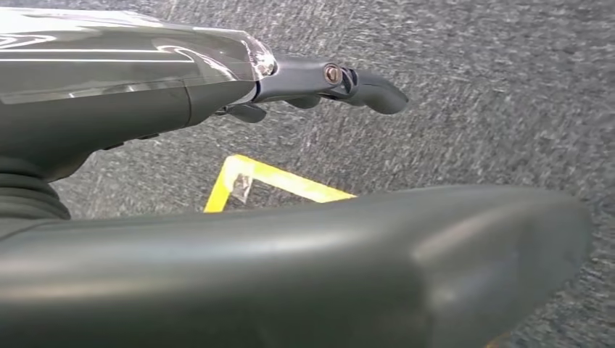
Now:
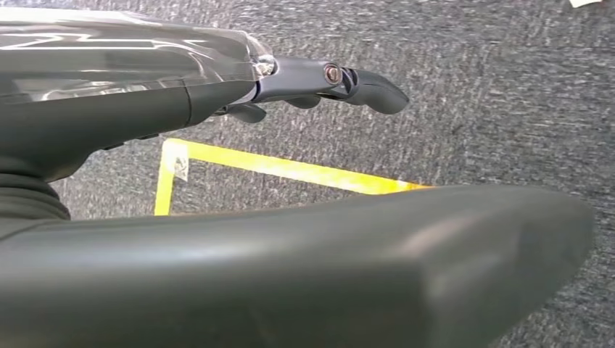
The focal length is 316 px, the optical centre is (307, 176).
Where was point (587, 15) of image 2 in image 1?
out of view
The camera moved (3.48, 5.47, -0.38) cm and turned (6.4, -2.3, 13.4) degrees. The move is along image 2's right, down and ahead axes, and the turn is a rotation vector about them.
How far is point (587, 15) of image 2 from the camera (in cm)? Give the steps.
Same point in image 1: out of view, so can't triangulate
Depth by eye ~ 28.7 cm
